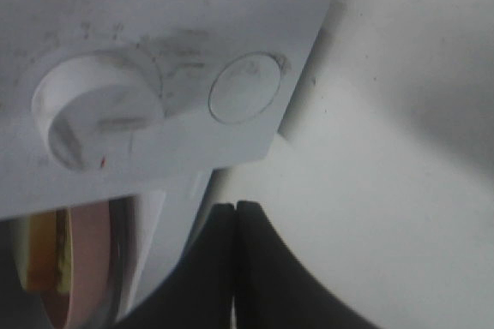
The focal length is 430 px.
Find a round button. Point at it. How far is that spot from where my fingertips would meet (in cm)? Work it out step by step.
Where the fingertips would meet: pixel (233, 234), depth ~ 12.0 cm
Round button: pixel (244, 88), depth ~ 17.6 cm
Ahead = object depth - fingertip depth = 17.6 - 12.0 = 5.6 cm
Right of the fingertips ~ 0.5 cm
Down from the fingertips ~ -4.5 cm
Total distance = sqrt(ahead**2 + right**2 + down**2) = sqrt(5.6**2 + 0.5**2 + (-4.5)**2) = 7.2 cm
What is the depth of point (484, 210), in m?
0.149
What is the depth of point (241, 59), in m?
0.165
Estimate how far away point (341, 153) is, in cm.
19.9
